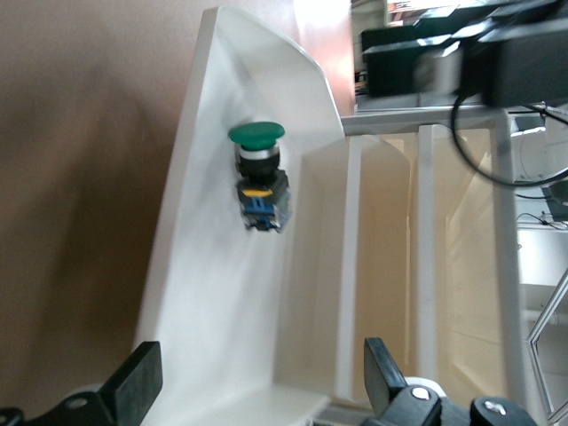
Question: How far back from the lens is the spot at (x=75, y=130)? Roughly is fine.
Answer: 0.21 m

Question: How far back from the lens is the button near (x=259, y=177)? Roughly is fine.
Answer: 0.26 m

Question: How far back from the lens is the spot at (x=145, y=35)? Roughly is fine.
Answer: 0.27 m

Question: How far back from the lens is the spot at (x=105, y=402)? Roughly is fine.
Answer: 0.11 m

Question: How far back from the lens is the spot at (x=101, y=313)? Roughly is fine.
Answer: 0.24 m

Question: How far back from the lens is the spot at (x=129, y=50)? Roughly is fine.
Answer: 0.25 m

